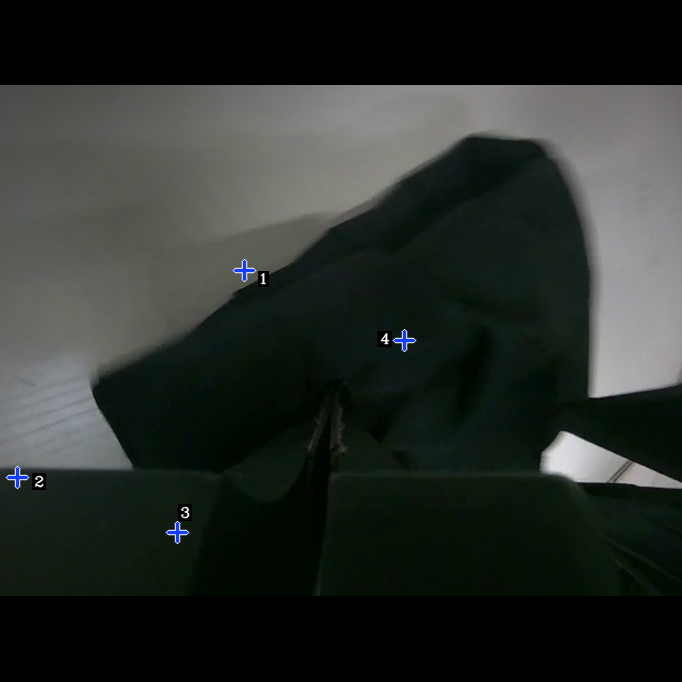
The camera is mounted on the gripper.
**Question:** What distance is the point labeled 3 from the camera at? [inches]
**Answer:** 1.2

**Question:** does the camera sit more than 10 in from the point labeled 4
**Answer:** No

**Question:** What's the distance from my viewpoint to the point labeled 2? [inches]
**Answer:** 1.4

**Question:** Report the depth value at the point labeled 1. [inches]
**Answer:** 6.6

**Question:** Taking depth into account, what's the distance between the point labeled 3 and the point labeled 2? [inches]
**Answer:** 0.5

